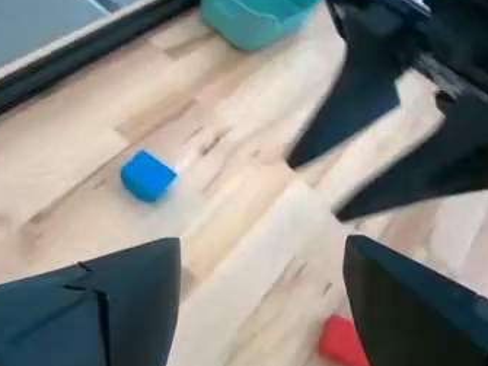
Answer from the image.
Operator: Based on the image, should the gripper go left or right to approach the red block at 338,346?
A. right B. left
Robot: A.
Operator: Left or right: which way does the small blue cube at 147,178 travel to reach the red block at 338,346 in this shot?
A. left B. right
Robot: B.
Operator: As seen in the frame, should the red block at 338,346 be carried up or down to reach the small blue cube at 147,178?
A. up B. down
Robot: A.
